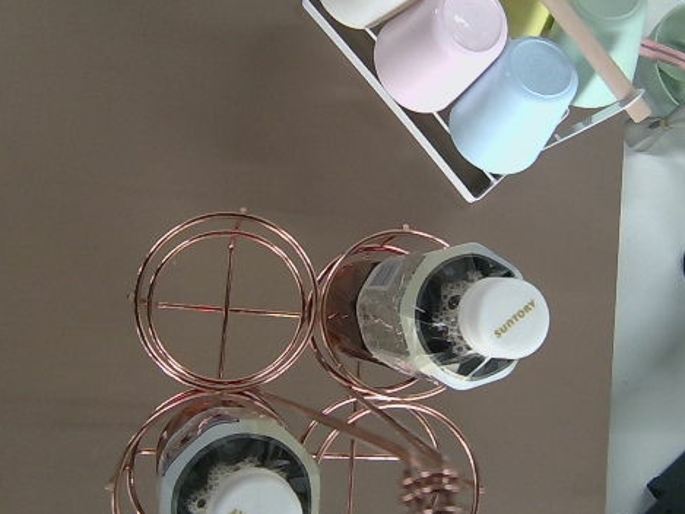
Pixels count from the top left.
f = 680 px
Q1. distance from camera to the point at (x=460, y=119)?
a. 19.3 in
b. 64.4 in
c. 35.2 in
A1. a

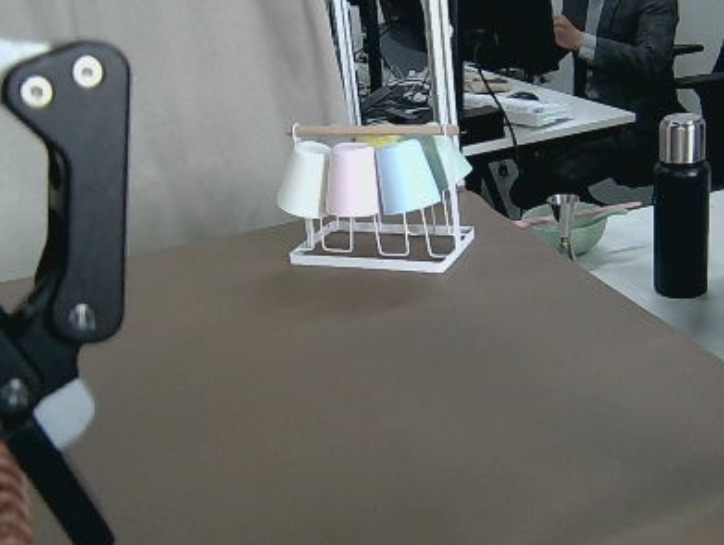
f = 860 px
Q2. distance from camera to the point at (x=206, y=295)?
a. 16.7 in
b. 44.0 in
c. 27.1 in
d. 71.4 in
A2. b

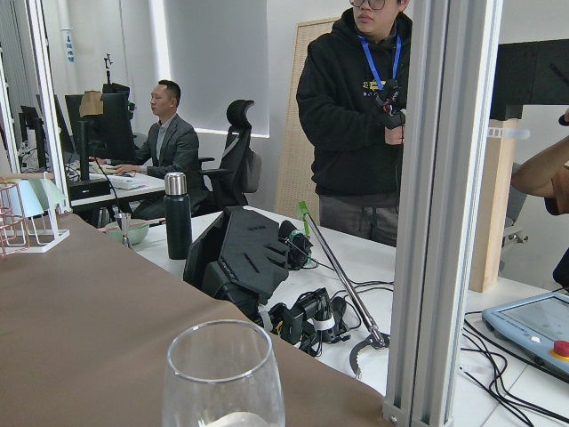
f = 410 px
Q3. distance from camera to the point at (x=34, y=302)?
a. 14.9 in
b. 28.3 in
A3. b

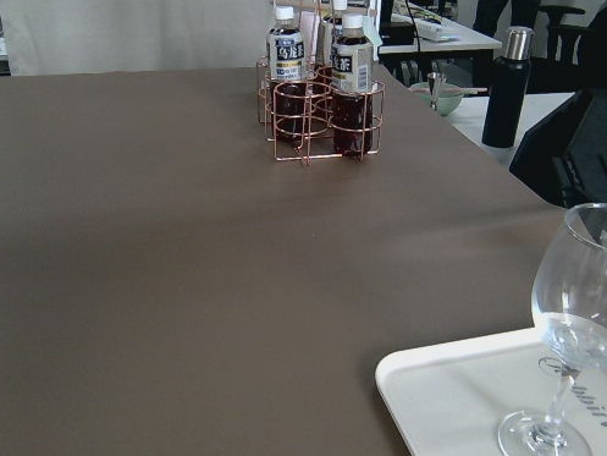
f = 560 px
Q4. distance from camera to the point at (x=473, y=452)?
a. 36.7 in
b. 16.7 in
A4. b

